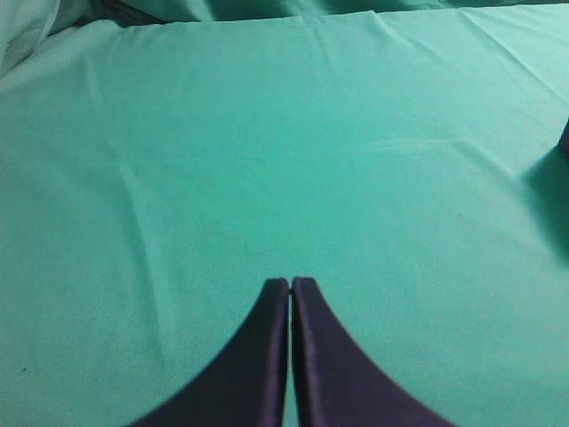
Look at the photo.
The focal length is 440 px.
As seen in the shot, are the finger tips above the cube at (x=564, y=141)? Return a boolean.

False.

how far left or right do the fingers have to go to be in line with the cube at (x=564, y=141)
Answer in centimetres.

22.9 centimeters to the right.

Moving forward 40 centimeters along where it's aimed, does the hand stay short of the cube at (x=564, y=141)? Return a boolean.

False

